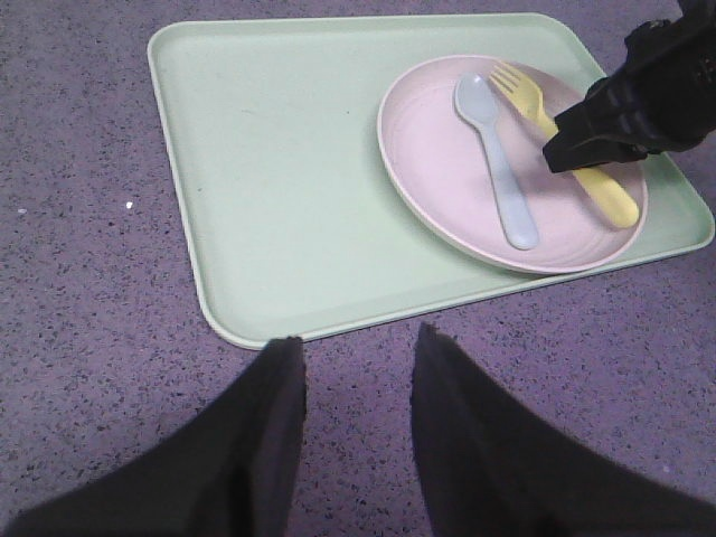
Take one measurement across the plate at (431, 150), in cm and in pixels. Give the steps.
Actual size ≈ 19.4 cm
Opposite edges: (389, 87), (614, 257)
Apparent size = sqrt((614 - 389)^2 + (257 - 87)^2) = 282 px
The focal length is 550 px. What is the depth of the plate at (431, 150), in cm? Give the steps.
Distance = focal length * actual size / apparent size = 550 * 19.4 / 282 = 37.8 cm
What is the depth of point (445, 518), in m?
0.091
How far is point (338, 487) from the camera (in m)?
0.275
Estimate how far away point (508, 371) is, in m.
0.328
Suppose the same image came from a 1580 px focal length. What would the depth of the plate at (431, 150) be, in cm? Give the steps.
Distance = focal length * actual size / apparent size = 1580 * 19.4 / 282 = 108.7 cm
